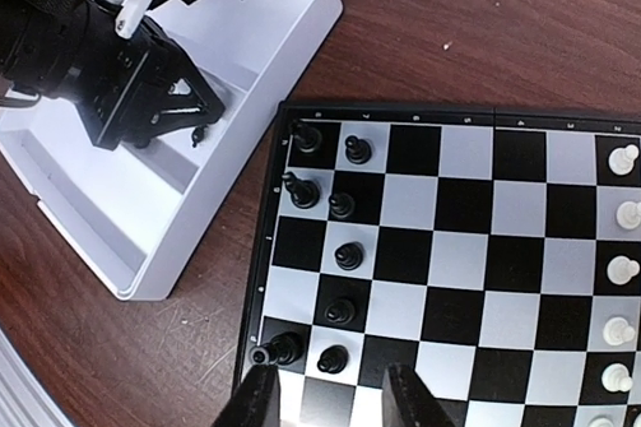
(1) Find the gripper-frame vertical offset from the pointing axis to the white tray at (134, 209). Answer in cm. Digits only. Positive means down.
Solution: 8.0
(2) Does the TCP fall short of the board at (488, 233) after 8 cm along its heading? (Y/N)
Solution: Y.
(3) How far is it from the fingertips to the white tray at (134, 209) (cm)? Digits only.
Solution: 27.2
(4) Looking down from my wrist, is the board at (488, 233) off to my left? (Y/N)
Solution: N.
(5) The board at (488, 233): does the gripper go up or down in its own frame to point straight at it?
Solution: down
